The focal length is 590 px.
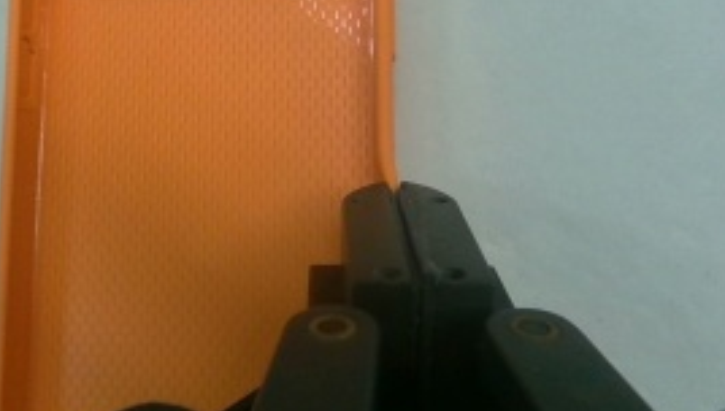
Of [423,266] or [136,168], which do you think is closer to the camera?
[423,266]

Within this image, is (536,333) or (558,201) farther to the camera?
(558,201)

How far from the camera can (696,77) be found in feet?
0.396

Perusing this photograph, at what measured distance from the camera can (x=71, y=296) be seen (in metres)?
0.109

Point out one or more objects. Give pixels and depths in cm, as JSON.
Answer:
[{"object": "orange phone case", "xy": [174, 152], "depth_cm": 12.1}]

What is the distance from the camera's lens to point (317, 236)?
9.9cm

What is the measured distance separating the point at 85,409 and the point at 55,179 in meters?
0.050

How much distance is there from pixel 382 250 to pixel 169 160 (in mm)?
60

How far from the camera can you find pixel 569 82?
12.1cm

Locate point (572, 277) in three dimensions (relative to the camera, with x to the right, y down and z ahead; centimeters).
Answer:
(4.1, 1.4, 11.7)

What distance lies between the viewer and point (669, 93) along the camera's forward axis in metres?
0.120

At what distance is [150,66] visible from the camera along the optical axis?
0.123 m

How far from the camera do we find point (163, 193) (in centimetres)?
12.0

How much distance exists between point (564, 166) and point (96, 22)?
0.338 feet

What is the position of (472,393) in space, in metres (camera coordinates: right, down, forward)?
(0.014, 0.025, 0.078)

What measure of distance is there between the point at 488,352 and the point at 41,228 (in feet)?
0.317

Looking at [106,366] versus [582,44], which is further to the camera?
[582,44]

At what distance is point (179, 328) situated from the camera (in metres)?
0.097
